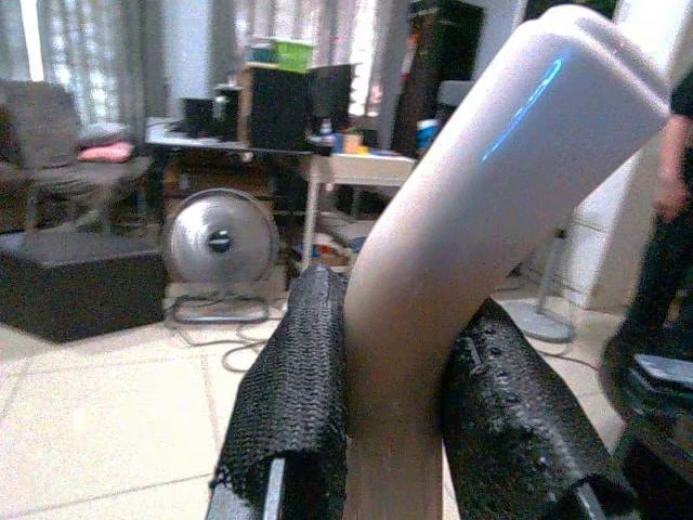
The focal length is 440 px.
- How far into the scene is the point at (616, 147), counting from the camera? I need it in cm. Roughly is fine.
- Estimated at 6 centimeters.
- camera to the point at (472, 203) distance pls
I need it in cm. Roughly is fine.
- Roughly 6 centimeters from the viewpoint.
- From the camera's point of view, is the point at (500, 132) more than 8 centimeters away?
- no
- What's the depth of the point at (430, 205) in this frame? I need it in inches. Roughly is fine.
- 3 inches, roughly.
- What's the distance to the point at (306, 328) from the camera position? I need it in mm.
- Roughly 70 millimeters.
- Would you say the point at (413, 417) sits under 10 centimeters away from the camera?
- yes
